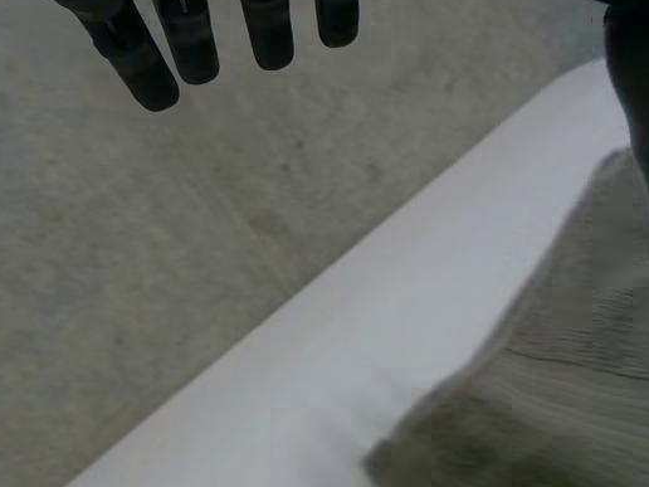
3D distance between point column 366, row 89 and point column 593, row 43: 51.5 centimetres
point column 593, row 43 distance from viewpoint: 91.9 centimetres
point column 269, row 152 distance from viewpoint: 69.3 centimetres
